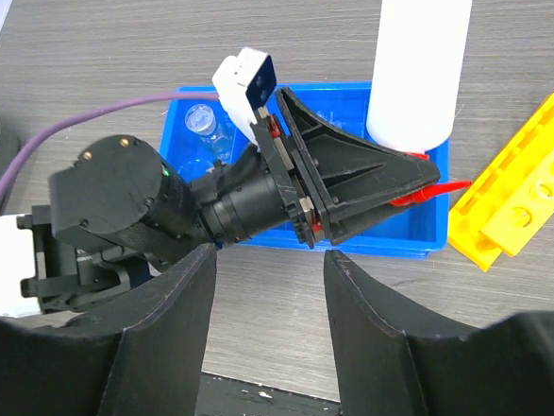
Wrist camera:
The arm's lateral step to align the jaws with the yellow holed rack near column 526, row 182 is 10.0 in right.
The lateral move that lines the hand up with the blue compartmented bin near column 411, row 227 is 6.8 in right.
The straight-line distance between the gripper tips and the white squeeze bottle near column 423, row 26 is 7.4 in.
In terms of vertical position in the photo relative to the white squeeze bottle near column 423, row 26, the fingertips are further down.
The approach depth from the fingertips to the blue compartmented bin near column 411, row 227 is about 8.1 in.
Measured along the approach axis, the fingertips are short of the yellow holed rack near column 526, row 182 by 7.1 in.
